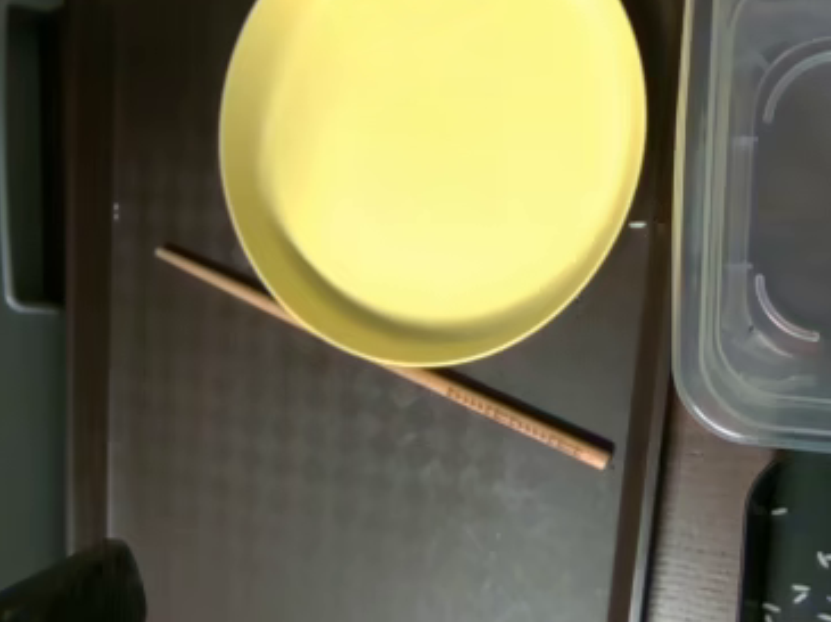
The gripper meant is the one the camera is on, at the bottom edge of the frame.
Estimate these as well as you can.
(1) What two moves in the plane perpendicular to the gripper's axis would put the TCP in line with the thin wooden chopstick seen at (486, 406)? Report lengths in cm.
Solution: 0.6 cm left / 8.5 cm down
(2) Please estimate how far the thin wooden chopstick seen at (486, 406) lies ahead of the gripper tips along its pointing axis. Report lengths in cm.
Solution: 20.1 cm
